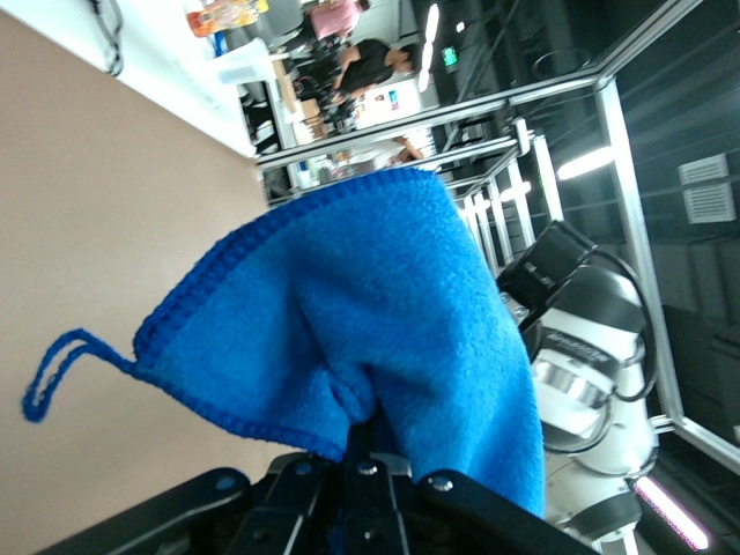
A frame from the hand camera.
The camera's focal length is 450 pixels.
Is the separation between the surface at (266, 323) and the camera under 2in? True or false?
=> False
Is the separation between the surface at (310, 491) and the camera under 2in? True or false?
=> False
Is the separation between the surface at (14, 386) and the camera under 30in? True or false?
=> True
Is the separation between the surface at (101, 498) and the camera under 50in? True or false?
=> True
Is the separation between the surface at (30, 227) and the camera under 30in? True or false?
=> True
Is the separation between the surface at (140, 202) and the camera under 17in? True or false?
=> False
